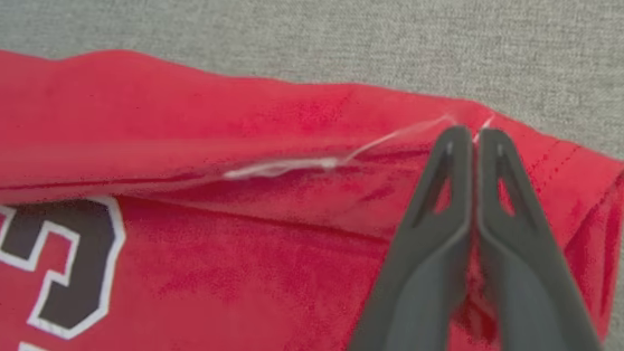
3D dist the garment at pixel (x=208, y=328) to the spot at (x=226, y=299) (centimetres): 0.9
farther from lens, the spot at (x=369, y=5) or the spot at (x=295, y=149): spot at (x=369, y=5)
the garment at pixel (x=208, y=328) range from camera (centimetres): 17.3
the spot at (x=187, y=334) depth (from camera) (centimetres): 17.5
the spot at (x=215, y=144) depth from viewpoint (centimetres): 17.3
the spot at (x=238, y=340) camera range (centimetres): 16.8
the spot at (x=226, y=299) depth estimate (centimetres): 17.2
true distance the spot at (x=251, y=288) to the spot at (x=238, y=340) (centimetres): 1.4
